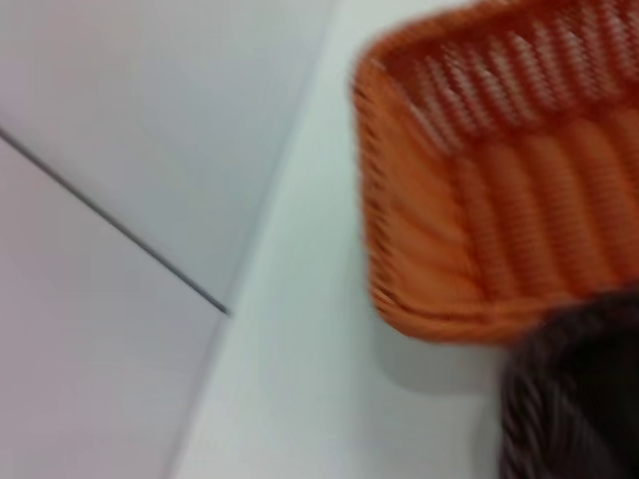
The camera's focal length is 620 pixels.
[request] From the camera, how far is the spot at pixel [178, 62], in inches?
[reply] ~16.4 inches
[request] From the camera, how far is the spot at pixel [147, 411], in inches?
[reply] ~15.5 inches
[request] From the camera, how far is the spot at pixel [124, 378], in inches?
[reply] ~14.8 inches
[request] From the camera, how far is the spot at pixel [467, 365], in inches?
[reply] ~13.7 inches
